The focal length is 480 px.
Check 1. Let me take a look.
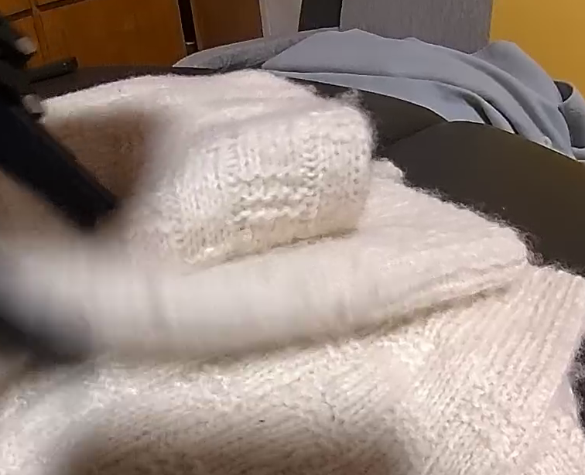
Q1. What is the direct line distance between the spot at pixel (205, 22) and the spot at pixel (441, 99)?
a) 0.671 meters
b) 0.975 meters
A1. b

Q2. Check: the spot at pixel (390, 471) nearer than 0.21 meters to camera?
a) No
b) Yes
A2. b

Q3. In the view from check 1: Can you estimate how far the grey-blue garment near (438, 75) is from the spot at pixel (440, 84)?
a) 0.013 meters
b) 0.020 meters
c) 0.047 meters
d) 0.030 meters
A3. d

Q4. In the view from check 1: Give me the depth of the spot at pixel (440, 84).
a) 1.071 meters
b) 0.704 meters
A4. b

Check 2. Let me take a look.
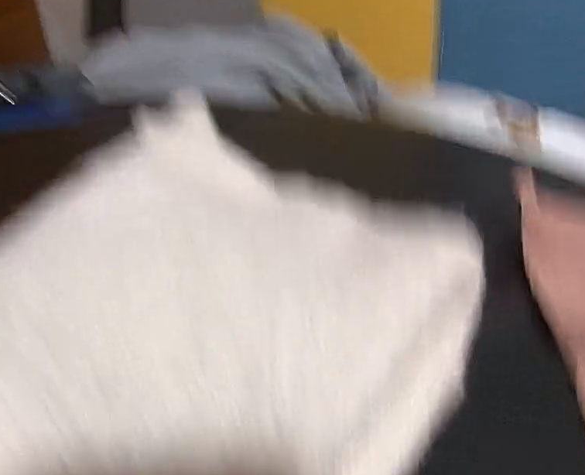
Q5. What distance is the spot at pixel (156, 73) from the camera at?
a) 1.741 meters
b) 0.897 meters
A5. b

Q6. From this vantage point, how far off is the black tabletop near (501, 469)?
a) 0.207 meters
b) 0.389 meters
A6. a

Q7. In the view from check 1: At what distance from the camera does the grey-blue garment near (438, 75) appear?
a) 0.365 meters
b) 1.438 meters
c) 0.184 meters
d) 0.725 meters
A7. d

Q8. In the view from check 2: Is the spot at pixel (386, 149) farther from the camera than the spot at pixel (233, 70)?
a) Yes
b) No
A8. b

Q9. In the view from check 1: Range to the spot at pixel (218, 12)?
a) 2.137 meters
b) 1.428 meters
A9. b

